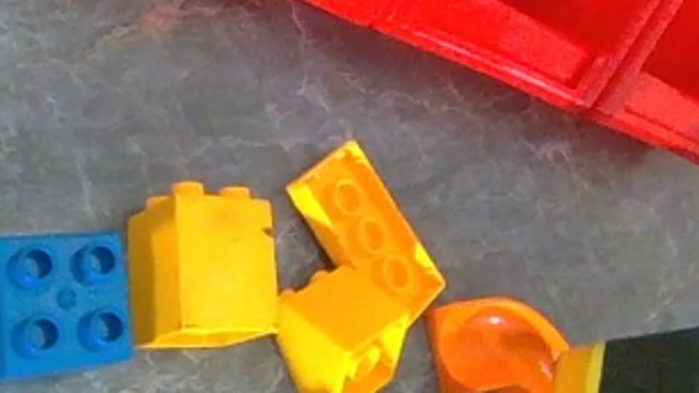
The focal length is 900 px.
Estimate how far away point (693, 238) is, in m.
0.472
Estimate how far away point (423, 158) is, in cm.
36.4
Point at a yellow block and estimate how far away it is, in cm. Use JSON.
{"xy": [339, 327], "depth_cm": 27.7}
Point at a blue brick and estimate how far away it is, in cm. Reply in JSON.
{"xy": [39, 302], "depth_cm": 21.0}
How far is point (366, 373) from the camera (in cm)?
28.9
